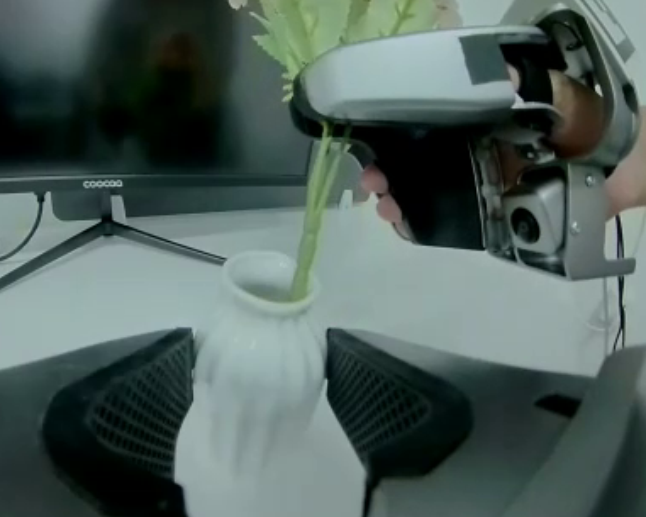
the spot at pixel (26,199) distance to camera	0.239 m
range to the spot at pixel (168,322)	0.213 m
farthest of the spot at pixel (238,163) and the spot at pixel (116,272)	the spot at pixel (238,163)
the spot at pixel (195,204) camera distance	0.424 m
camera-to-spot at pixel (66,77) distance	0.123 m
